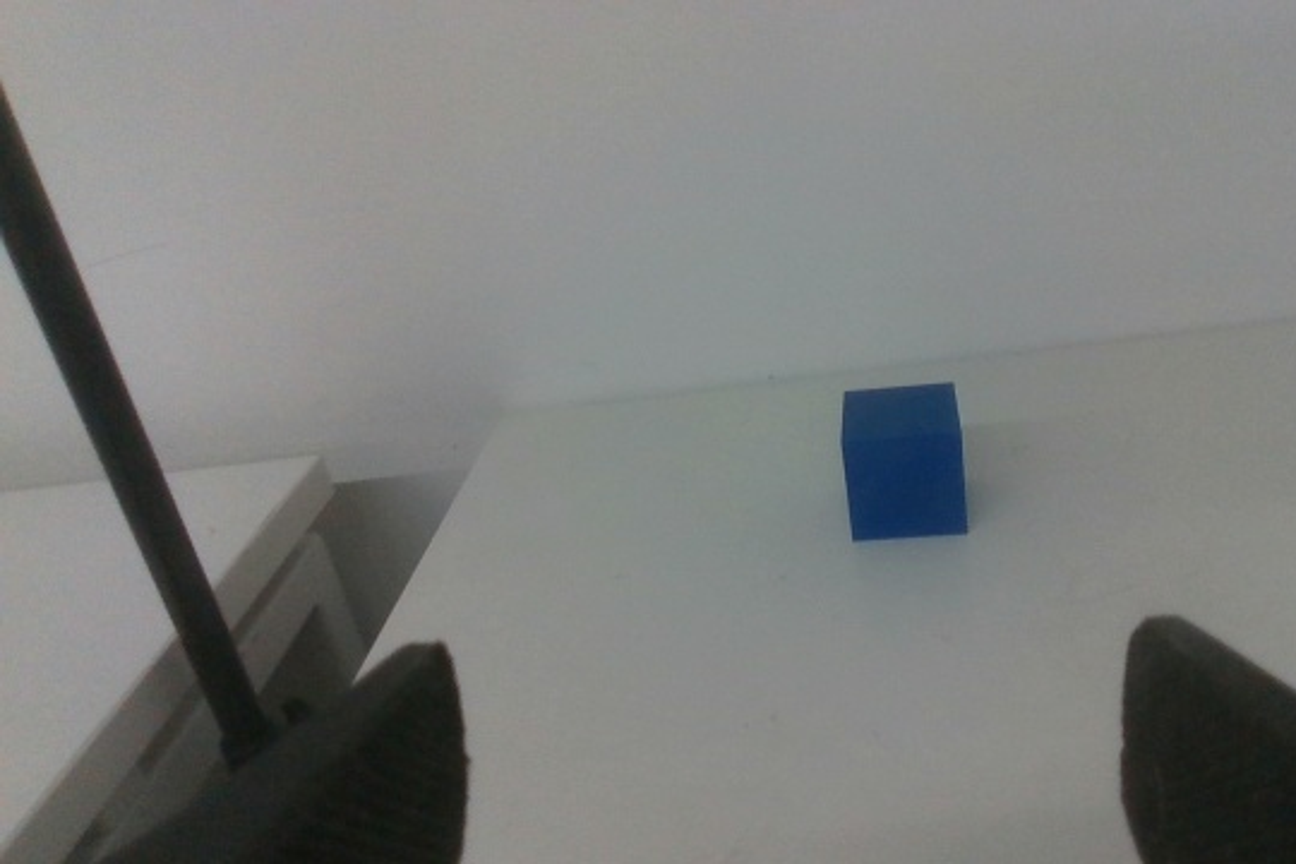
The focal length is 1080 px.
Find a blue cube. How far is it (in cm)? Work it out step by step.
Position in the image: (906, 462)
Endpoints: (898, 388), (910, 537)
Size in pixels = sqrt((910 - 898)^2 + (537 - 388)^2) = 149 px
Physical size: about 6.6 cm
Distance = focal length * physical size / size in pixels = 1080 * 6.6 / 149 = 47.8 cm
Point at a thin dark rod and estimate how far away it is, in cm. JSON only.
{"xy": [121, 411], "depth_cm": 42.1}
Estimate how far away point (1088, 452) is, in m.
0.523
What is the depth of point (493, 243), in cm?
63.3
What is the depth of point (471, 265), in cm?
63.9
